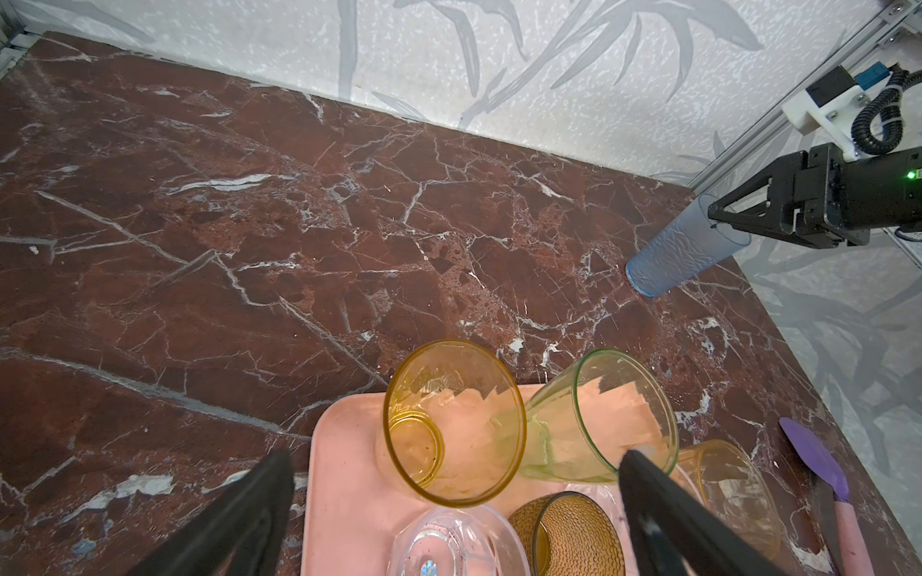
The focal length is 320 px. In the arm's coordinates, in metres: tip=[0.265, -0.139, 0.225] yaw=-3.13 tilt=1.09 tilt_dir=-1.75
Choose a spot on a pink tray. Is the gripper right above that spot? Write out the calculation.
Pink tray: at (357, 512)
Going straight down, the gripper lands at: (365, 504)
Error right in the picture ≈ -0.006 m
Error up in the picture ≈ -0.005 m
Picture right, in the arm's axes = (cos(yaw), sin(yaw)) = (cos(-3.13), sin(-3.13)) = (-1.000, -0.012)
Picture up, in the arm's axes = (-sin(yaw), cos(yaw)) = (0.012, -1.000)
Move = error right × picture right + error up × picture up = -0.006 × (-1.000, -0.012) + (-0.005) × (0.012, -1.000) = (0.006, 0.005) m
New position = tip + move = (0.265, -0.139) + (0.006, 0.005) = (0.271, -0.134) m
Distance to move = √(0.006² + 0.005²) = 0.008 m
Lined up (within 0.02 m)? 0.008 < 0.02, so yes
